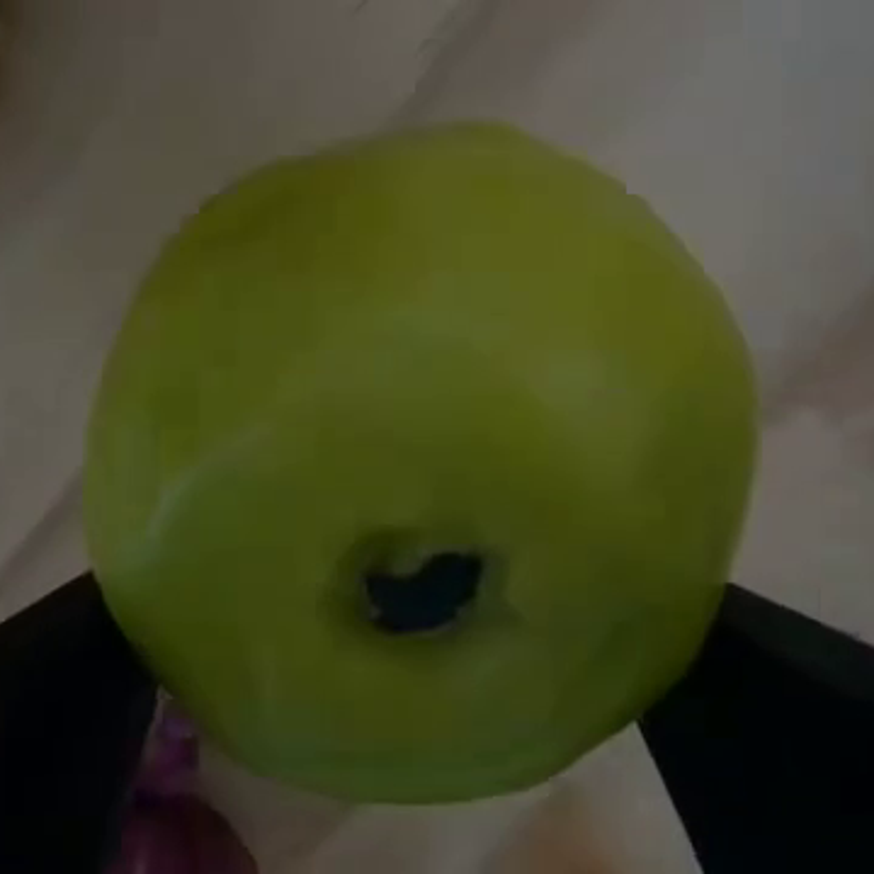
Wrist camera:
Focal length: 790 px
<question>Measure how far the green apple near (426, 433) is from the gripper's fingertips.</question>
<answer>approximately 1.8 inches</answer>
